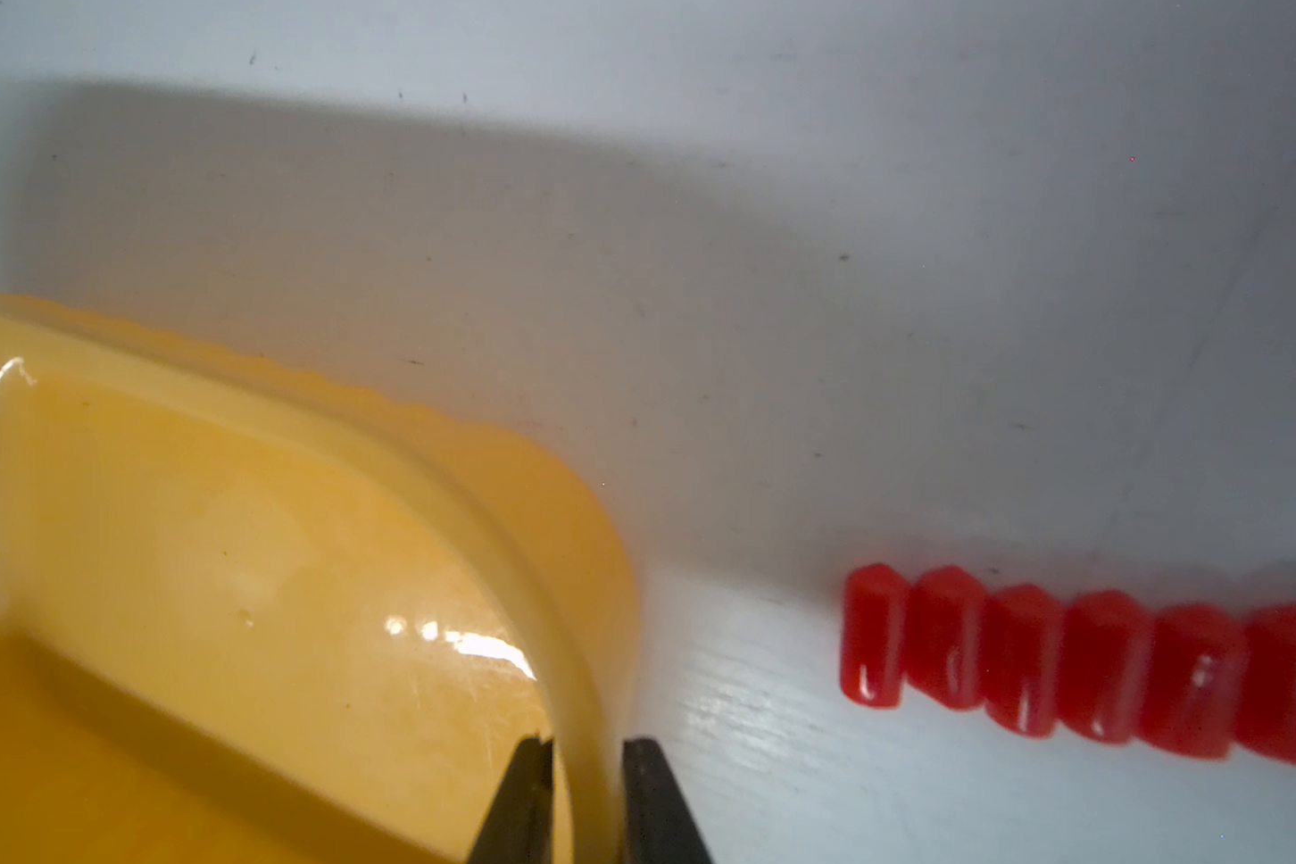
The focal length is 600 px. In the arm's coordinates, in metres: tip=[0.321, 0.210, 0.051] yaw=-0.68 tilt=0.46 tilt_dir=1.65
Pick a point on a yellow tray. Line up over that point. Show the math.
Yellow tray: pixel (154, 620)
Going straight down, the gripper lands at: (636, 643)
Gap right in the picture ≈ -0.150 m
Gap up in the picture ≈ -0.018 m, ignoring height (the point only appears above the landing spot because of the viewpoint)
Picture right, in the arm's axes = (cos(yaw), sin(yaw)) = (cos(-0.68), sin(-0.68)) = (0.778, -0.629)
Picture up, in the arm's axes = (-sin(yaw), cos(yaw)) = (0.629, 0.778)
Move = gap right × picture right + gap up × picture up = -0.150 × (0.778, -0.629) + (-0.018) × (0.629, 0.778) = (-0.128, 0.080) m
Target = tip + move = (0.321, 0.210) + (-0.128, 0.080) = (0.193, 0.290) m
Distance to move = √((-0.128)² + 0.080²) = 0.151 m
Lined up before the move (within 0.02 m)? 0.151 ≥ 0.02, so no
